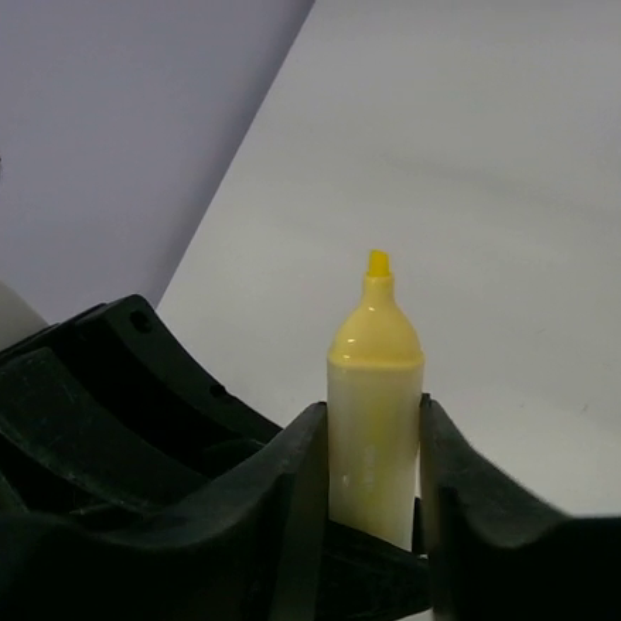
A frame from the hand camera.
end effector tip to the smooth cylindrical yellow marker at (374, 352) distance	25 mm
